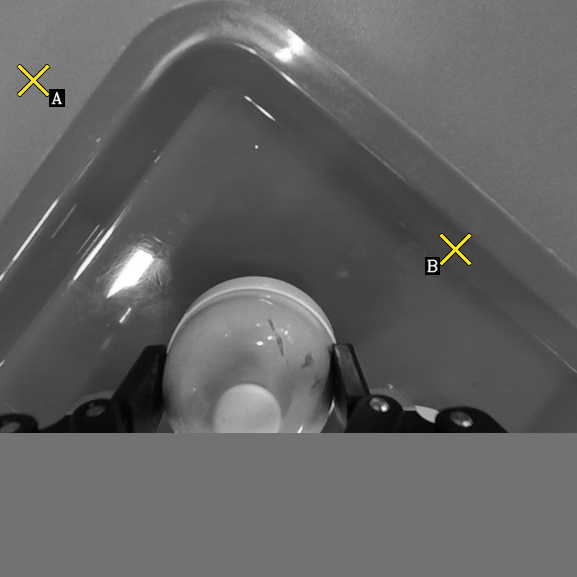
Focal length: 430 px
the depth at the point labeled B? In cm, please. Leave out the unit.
16.2
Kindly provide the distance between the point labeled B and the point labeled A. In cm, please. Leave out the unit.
17.7
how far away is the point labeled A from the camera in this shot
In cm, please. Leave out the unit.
16.6
